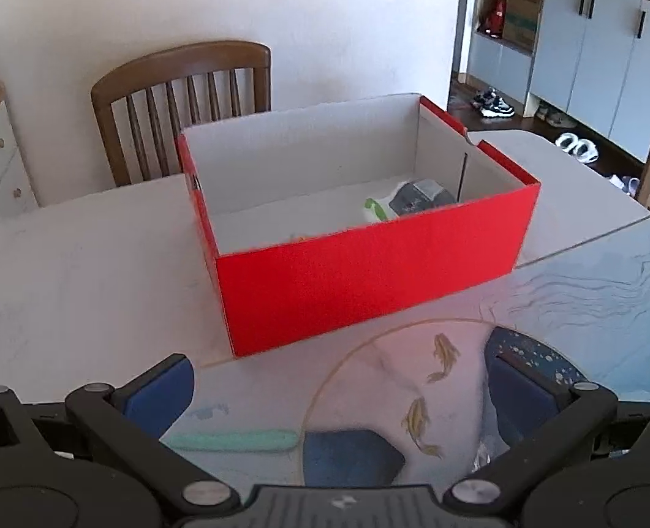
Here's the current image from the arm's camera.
[request] Locate a mint-green stick and estimate the distance from the camera (cm).
[reply] 230,439, 30.1 centimetres
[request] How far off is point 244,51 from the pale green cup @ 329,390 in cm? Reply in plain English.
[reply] This photo doesn't show any pale green cup.
